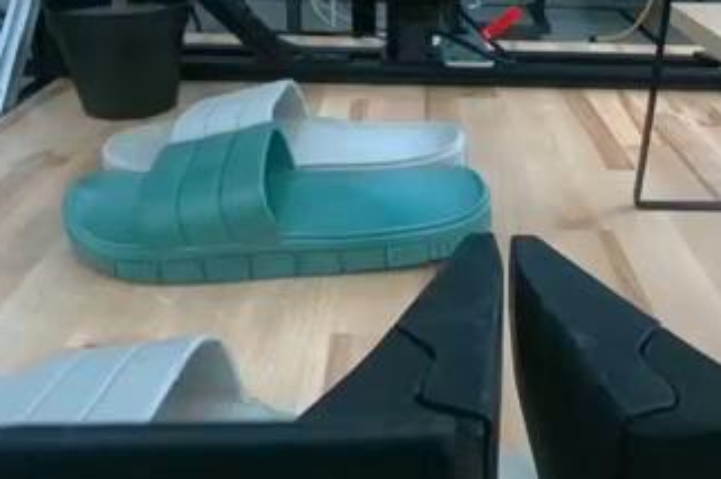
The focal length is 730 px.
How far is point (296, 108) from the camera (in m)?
0.556
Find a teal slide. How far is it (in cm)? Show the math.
Location: (227, 218)
Opposite edges: (63, 215), (483, 185)
Size in pixels = √((483 − 63)² + (215 − 185)²) = 421 px
True size ≈ 25.5 cm
Depth = focal length × true size / size in pixels = 730 × 25.5 / 421 = 44.2 cm
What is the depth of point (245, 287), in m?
0.418
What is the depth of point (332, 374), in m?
0.352
